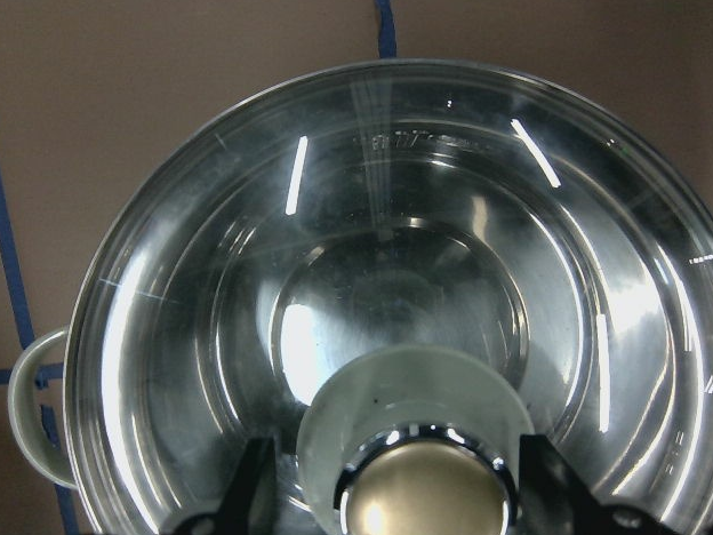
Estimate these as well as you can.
Prompt: Figure out whether pixel 203,496 or pixel 635,185 is nearer the camera.
A) pixel 635,185 B) pixel 203,496
Response: A)

Prompt: Figure out whether pixel 339,457 or pixel 157,525 is nearer the camera.
A) pixel 157,525 B) pixel 339,457
Response: B)

Prompt: Figure out whether pixel 39,288 or pixel 245,232 is nearer the camera.
A) pixel 39,288 B) pixel 245,232
Response: B)

Prompt: Give me the depth of pixel 162,255.
A) 26.3 in B) 17.4 in C) 7.6 in D) 11.5 in
Response: C)

Prompt: How far do you reckon pixel 157,525 is from pixel 39,288?
A) 15.3 in B) 7.5 in C) 31.1 in
Response: B)

Prompt: Based on this photo, what's the distance between pixel 339,457 and pixel 162,255?
A) 3.9 in B) 2.2 in
Response: A)

Prompt: What is the direct line distance between pixel 245,232 and pixel 635,185?
A) 6.4 in B) 4.0 in
Response: A)

